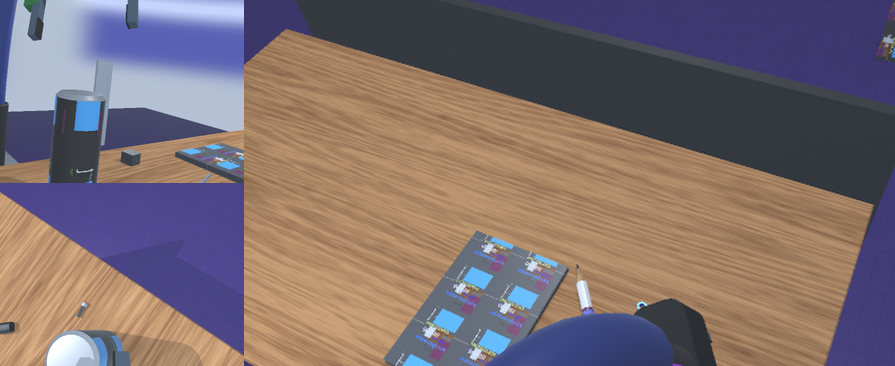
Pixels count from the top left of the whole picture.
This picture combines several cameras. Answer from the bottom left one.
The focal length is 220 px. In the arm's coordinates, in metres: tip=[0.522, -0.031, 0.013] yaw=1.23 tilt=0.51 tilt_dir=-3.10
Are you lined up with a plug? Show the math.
Plug: at (1, 328)
Going straight down, the gripper lands at: (73, 350)
Offset right in the image ≈ -0.169 m
Offset up in the image ≈ 0.020 m
Image right, in the arm's axes = (cos(yaw), sin(yaw)) = (cos(1.23), sin(1.23)) = (0.334, 0.942)
Image up, in the arm's axes = (-sin(yaw), cos(yaw)) = (-0.942, 0.334)
Move = offset right · image right + offset up · image up = -0.169 · (0.334, 0.942) + 0.020 · (-0.942, 0.334) = (-0.075, -0.153) m
Goal = tip + move = (0.522, -0.031) + (-0.075, -0.153) = (0.447, -0.184) m
Distance to move = √((-0.075)² + (-0.153)²) = 0.170 m
Lined up (within 0.02 m)? 0.170 ≥ 0.02, so no
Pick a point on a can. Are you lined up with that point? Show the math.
Can: at (82, 350)
Going straight down, the gripper lands at: (73, 350)
Offset right in the image ≈ 0.009 m
Offset up in the image ≈ 0.000 m
Image right, in the arm's axes = (cos(yaw), sin(yaw)) = (cos(1.23), sin(1.23)) = (0.334, 0.942)
Image up, in the arm's axes = (-sin(yaw), cos(yaw)) = (-0.942, 0.334)
Move = offset right · image right + offset up · image up = 0.009 · (0.334, 0.942) + 0.000 · (-0.942, 0.334) = (0.003, 0.008) m
Goal = tip + move = (0.522, -0.031) + (0.003, 0.008) = (0.525, -0.023) m
Distance to move = √(0.003² + 0.008²) = 0.009 m
Lined up (within 0.02 m)? 0.009 < 0.02, so yes
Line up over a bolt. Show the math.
Bolt: at (82, 309)
Going straight down, the gripper lands at: (73, 350)
Offset right in the image ≈ -0.039 m (as if seen from straight overhead; perspective puts the point's pixel right of the landing spot)
Offset up in the image ≈ 0.049 m
Image right, in the arm's axes = (cos(yaw), sin(yaw)) = (cos(1.23), sin(1.23)) = (0.334, 0.942)
Image up, in the arm's axes = (-sin(yaw), cos(yaw)) = (-0.942, 0.334)
Move = offset right · image right + offset up · image up = -0.039 · (0.334, 0.942) + 0.049 · (-0.942, 0.334) = (-0.059, -0.020) m
Goal = tip + move = (0.522, -0.031) + (-0.059, -0.020) = (0.463, -0.051) m
Distance to move = √((-0.059)² + (-0.020)²) = 0.062 m
Lined up to begin with (within 0.02 m)? 0.062 ≥ 0.02, so no
